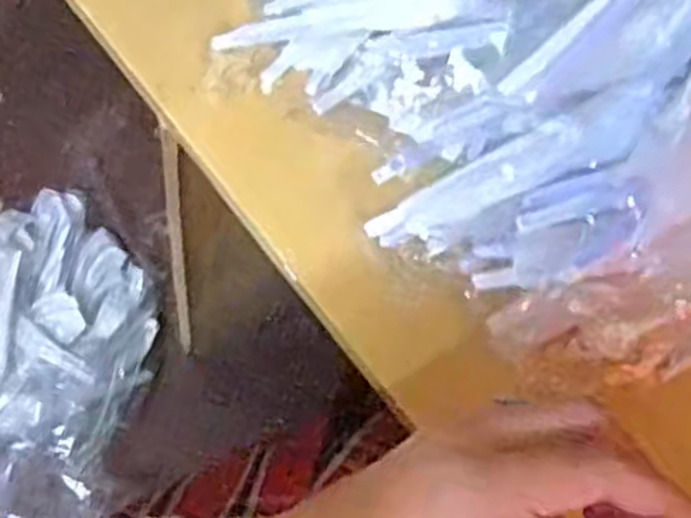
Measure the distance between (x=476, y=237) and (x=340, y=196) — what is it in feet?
0.252

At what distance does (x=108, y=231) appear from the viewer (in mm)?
997

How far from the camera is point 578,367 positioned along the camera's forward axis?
44.5 centimetres

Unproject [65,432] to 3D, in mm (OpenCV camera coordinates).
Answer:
(-283, 177, 867)

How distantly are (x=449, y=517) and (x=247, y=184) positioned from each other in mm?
257

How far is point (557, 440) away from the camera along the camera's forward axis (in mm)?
275

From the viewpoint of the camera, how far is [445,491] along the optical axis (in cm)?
27.0

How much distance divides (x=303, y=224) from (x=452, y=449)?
22.8 cm

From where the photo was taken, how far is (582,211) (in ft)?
1.403

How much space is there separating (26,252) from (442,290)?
0.639 m

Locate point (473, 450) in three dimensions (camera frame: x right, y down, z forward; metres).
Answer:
(0.035, 0.055, 0.269)

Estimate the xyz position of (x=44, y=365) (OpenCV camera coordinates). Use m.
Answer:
(-0.318, 0.115, 0.902)

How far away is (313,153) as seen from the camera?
484 millimetres

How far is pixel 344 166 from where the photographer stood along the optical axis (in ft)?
1.581

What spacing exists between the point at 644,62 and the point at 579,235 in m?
0.081

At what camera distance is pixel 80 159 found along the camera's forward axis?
1063mm

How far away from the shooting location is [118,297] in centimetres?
97.2
